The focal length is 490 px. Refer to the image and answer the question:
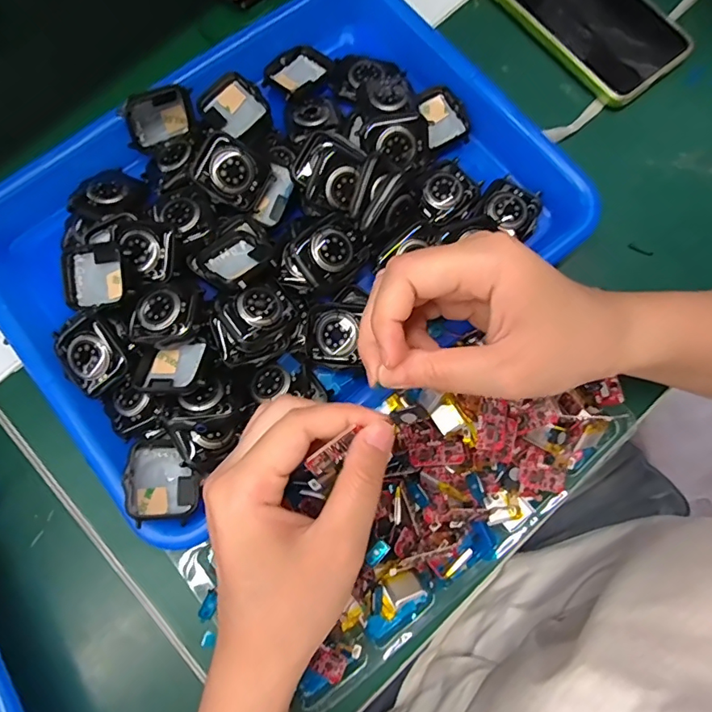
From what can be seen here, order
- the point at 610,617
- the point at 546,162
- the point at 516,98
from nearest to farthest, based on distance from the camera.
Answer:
1. the point at 610,617
2. the point at 546,162
3. the point at 516,98

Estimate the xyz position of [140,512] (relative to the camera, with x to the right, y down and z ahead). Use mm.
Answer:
(-113, 81, 249)

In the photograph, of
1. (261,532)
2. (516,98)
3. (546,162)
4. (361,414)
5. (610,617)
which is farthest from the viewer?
(516,98)

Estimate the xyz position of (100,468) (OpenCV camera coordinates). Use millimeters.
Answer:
(-137, 60, 255)

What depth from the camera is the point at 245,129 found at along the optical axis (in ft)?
1.047

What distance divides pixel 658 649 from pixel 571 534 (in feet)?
0.780

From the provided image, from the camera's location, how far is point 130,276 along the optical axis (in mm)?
272

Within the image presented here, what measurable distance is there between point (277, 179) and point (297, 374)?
0.127m

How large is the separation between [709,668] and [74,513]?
32.4cm

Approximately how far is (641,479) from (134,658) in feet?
1.532

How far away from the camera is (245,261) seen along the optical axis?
0.288 metres

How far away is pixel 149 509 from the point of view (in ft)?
0.827

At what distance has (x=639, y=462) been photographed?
509 mm

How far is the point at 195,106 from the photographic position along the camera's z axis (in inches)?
12.39

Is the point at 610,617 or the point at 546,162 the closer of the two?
the point at 610,617

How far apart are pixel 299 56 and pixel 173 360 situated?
0.233m

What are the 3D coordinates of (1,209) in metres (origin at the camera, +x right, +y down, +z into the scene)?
(-0.214, -0.088, 0.290)

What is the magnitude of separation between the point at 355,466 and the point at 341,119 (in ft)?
0.755

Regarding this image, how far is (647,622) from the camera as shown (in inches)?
9.14

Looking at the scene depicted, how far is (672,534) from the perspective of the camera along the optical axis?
30.3 centimetres

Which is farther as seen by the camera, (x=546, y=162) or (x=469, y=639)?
(x=469, y=639)

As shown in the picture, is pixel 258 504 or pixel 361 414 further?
pixel 361 414

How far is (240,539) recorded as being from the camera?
18.5 centimetres
